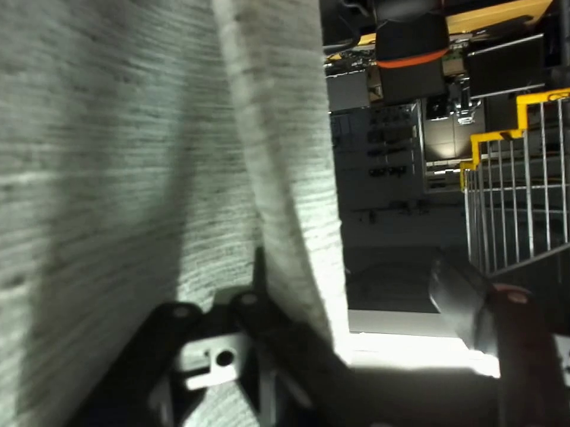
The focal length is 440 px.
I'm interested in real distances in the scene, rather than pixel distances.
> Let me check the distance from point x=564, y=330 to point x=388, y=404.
About 0.070 m
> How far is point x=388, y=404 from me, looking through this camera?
About 0.078 m
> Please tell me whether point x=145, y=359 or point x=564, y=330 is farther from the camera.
Point x=564, y=330
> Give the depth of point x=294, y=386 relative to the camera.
About 0.086 m
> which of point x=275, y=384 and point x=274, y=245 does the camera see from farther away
Point x=274, y=245
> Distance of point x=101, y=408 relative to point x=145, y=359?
About 0.015 m
